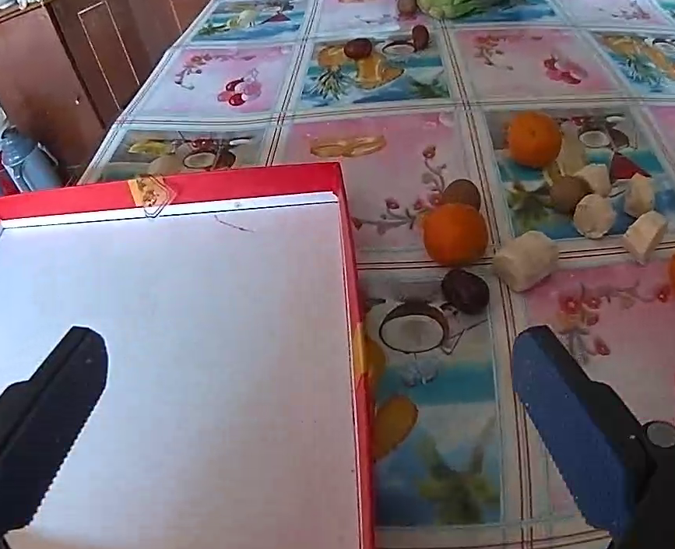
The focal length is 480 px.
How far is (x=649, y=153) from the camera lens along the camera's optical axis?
0.917 feet

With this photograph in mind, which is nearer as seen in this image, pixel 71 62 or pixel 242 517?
pixel 242 517

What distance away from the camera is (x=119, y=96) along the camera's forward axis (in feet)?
4.578

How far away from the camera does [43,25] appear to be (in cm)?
108.9

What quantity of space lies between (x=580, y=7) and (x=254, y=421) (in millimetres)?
531

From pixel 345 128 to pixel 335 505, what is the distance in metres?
0.259

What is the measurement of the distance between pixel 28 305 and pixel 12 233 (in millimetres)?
79

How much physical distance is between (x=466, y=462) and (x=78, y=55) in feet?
5.048

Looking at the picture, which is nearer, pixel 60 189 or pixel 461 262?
pixel 461 262

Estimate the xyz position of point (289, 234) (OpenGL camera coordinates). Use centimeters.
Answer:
(-2.8, 2.3, -27.4)

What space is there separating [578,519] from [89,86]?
63.52 inches

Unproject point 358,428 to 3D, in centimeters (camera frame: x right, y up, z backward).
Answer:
(0.9, -6.3, -18.8)

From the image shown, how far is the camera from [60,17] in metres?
1.106

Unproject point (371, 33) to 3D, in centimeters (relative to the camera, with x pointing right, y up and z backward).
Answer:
(3.8, 24.3, -44.1)

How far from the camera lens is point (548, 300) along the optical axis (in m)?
0.229

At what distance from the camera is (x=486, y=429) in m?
0.195

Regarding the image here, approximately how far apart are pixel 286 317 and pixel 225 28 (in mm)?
405

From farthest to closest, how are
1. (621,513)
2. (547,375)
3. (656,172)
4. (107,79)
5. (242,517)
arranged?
1. (107,79)
2. (656,172)
3. (242,517)
4. (547,375)
5. (621,513)

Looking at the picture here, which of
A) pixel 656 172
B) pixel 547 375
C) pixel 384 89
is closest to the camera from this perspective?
pixel 547 375

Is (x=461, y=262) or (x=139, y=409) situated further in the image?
(x=461, y=262)

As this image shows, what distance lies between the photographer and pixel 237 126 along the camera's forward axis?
362 mm

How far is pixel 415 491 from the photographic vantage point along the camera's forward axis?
183 mm

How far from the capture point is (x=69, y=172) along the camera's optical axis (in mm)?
1577
